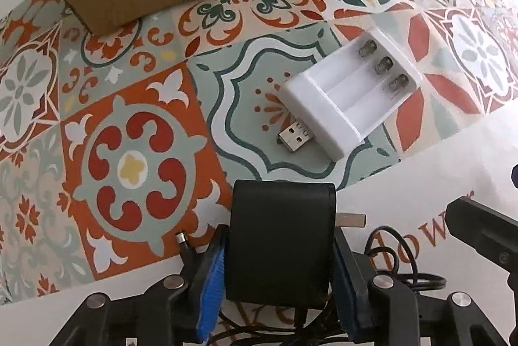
- Quick one: depth of the patterned tile-print cloth at pixel [79, 147]? Answer in cm.
= 12.8
- Not the length, the width: how wide is the white battery charger at pixel [350, 92]? Answer in cm.
= 4.7
